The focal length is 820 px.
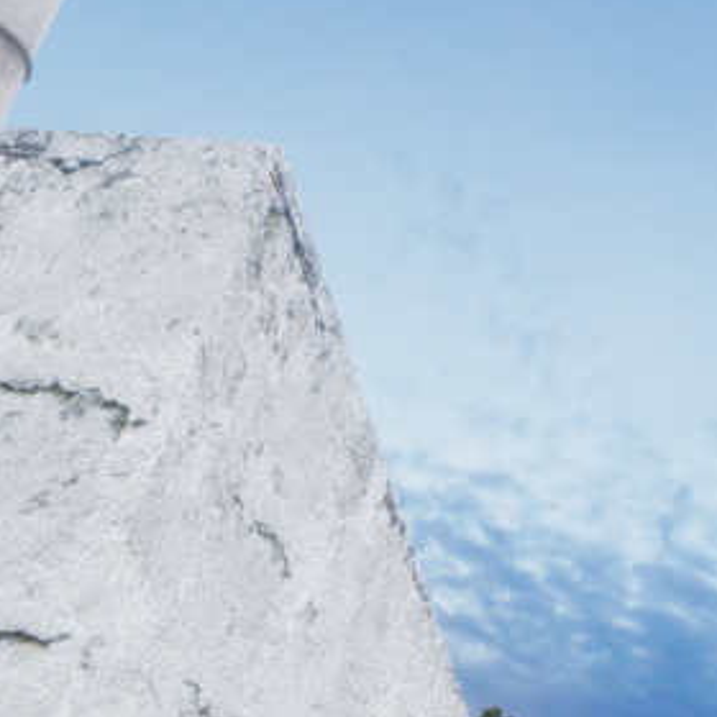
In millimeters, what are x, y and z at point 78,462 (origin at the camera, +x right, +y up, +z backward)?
(-1316, -493, -3716)

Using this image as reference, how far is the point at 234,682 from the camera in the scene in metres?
4.86

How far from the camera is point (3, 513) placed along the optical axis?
3638 millimetres

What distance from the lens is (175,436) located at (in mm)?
3790

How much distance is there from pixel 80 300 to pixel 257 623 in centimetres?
232

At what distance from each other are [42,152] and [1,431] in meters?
1.77

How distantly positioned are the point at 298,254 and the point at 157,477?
5.83 ft

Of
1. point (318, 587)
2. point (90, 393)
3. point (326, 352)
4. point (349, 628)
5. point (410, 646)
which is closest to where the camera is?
point (90, 393)

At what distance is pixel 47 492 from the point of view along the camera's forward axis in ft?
12.0

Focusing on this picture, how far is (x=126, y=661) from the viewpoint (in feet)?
11.7

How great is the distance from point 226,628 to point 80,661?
1.53 m

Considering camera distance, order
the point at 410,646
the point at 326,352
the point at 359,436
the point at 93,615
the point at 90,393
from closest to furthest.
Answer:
the point at 93,615
the point at 90,393
the point at 326,352
the point at 359,436
the point at 410,646

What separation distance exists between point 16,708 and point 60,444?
1.24 meters

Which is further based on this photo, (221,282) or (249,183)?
(249,183)

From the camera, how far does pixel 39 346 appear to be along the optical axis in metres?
4.12

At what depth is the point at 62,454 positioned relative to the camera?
3.75 meters

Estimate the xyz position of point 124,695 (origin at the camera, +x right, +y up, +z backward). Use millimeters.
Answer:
(-1115, -1595, -3575)

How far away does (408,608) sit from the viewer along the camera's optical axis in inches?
394

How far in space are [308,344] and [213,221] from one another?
47.8 inches

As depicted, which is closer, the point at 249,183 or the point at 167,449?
the point at 167,449

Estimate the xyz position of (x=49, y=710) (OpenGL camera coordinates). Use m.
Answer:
(-1.29, -1.45, -3.08)

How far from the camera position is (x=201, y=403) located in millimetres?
3998
